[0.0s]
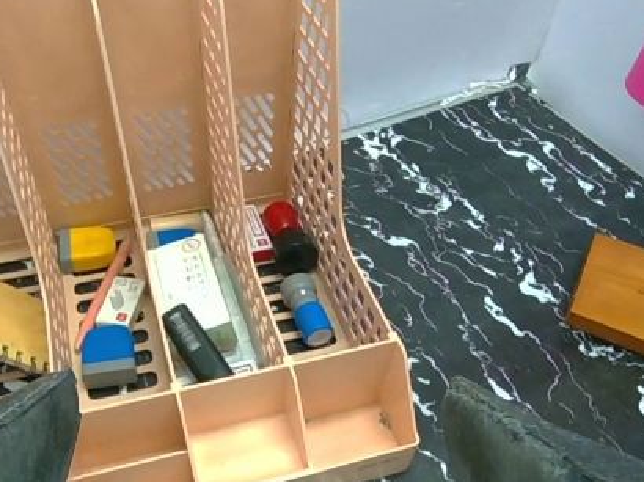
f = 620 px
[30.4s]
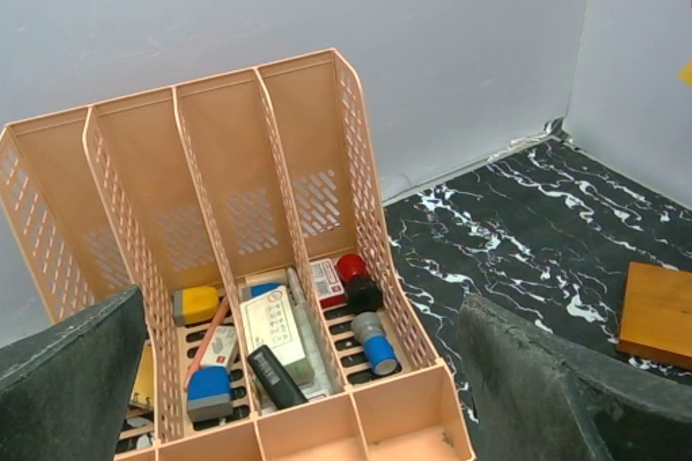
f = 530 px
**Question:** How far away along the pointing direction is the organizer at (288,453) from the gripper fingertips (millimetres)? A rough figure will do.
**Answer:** 71 millimetres.

